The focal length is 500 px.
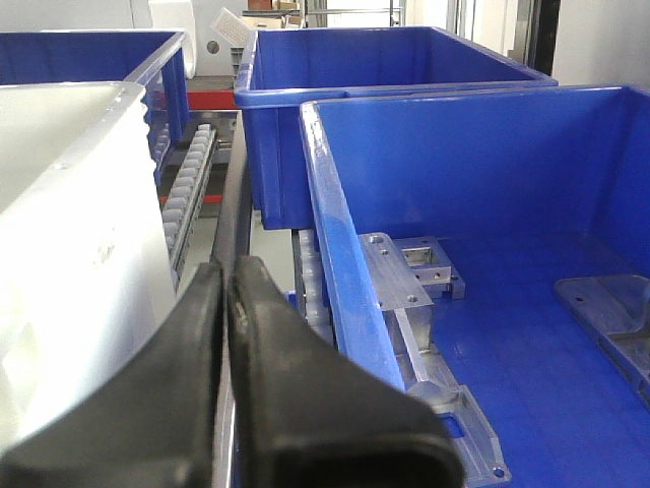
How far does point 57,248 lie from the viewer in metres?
0.172

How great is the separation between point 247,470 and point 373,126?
434 millimetres

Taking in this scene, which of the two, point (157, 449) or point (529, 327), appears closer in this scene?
point (157, 449)

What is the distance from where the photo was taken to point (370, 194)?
0.504m

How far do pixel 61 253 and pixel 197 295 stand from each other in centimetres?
10.0

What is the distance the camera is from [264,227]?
563 millimetres

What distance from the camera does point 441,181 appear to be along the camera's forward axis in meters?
0.509

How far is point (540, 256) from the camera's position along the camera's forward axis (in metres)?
0.512

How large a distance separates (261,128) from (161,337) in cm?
44.2

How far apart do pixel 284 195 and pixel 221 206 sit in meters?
0.079

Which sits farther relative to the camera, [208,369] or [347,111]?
[347,111]

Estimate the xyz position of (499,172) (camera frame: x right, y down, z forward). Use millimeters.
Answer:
(180, -53, 513)

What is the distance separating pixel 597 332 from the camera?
0.394 metres

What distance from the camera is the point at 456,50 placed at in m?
0.766

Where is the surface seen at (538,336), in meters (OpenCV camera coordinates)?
(0.174, 0.090, 0.404)

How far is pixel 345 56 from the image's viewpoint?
0.871 meters

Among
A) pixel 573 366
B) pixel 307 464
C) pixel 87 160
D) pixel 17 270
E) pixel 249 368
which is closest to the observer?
pixel 307 464

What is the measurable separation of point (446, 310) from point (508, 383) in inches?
3.52

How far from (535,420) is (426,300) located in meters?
0.106

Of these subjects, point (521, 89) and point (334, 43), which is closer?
point (521, 89)

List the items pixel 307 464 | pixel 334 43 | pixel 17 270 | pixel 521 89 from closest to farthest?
pixel 307 464 < pixel 17 270 < pixel 521 89 < pixel 334 43

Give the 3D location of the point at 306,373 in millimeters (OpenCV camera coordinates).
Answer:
(-2, 20, 68)

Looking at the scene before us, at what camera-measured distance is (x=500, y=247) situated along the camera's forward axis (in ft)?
1.730
